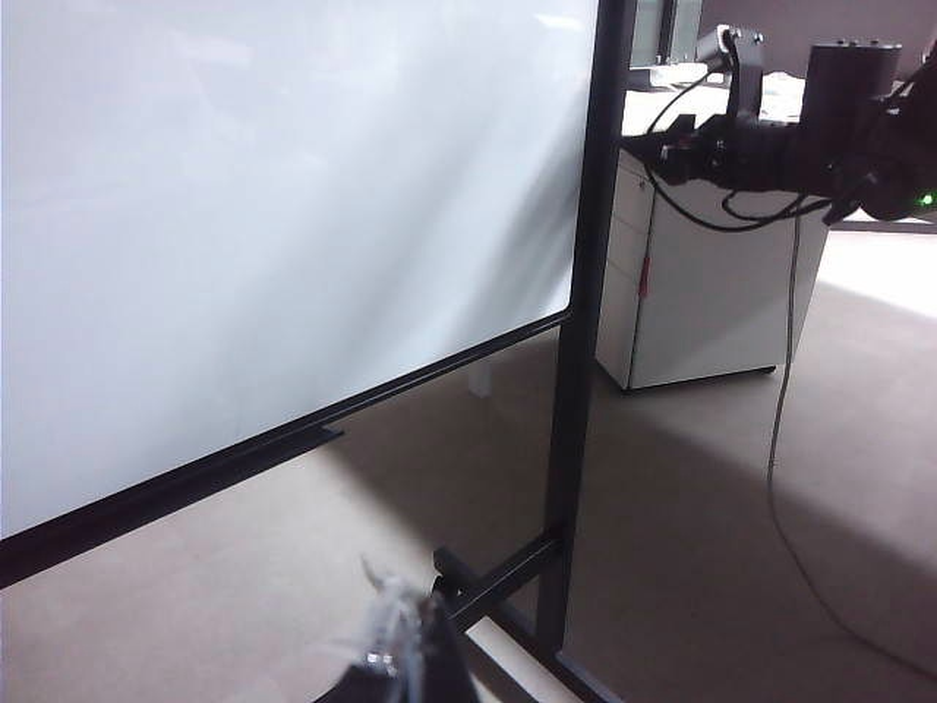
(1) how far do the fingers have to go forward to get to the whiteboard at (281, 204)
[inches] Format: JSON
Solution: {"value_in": 14.8}
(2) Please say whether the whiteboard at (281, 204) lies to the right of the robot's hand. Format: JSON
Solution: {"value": false}
